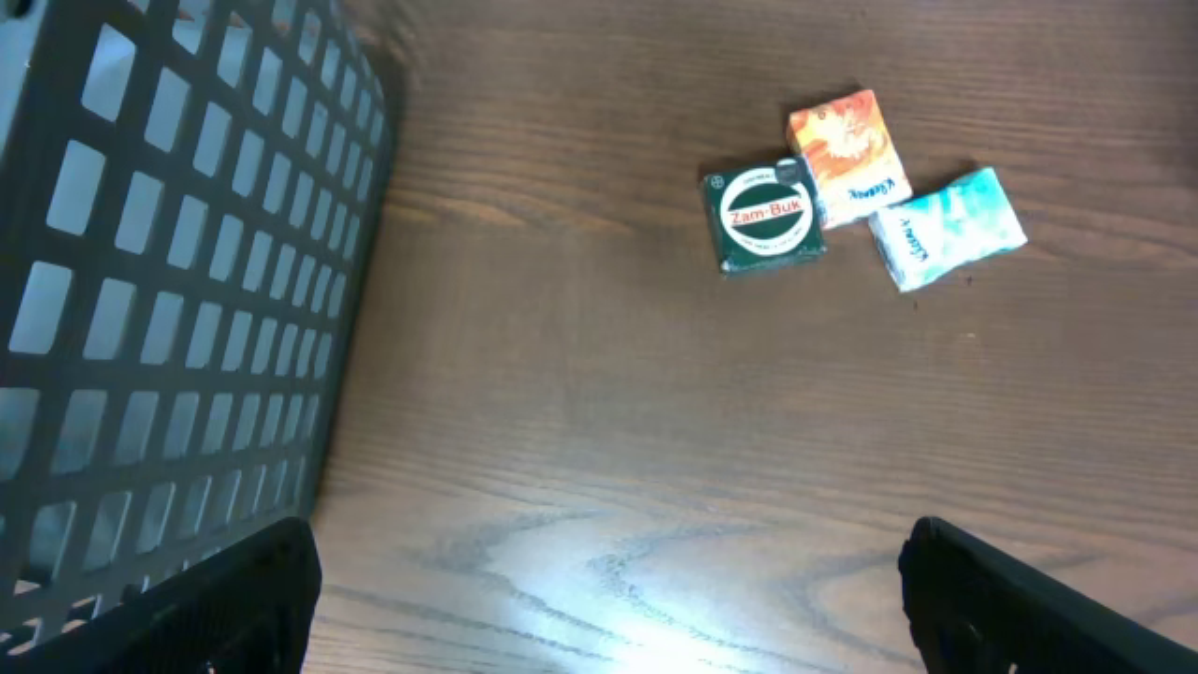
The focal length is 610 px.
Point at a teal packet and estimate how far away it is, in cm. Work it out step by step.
Position in the image: (949, 227)
Opposite edges: (884, 255), (1010, 204)
Size in pixels = √((1010 - 884)² + (255 - 204)²) = 136 px
Real size ≈ 7.7 cm
Distance = focal length × real size / size in pixels = 610 × 7.7 / 136 = 34.5 cm
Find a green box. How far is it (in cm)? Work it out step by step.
Position in the image: (762, 212)
Opposite edges: (709, 227), (816, 206)
Size in pixels = √((816 - 709)² + (227 - 206)²) = 109 px
Real size ≈ 6.6 cm
Distance = focal length × real size / size in pixels = 610 × 6.6 / 109 = 36.9 cm
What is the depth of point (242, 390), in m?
0.27
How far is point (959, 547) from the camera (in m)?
0.08
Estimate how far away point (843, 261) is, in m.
0.39
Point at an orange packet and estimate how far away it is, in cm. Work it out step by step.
Position in the image: (837, 133)
Opposite edges: (826, 104), (869, 214)
Size in pixels = √((869 - 826)² + (214 - 104)²) = 118 px
Real size ≈ 7.4 cm
Distance = focal length × real size / size in pixels = 610 × 7.4 / 118 = 38.3 cm
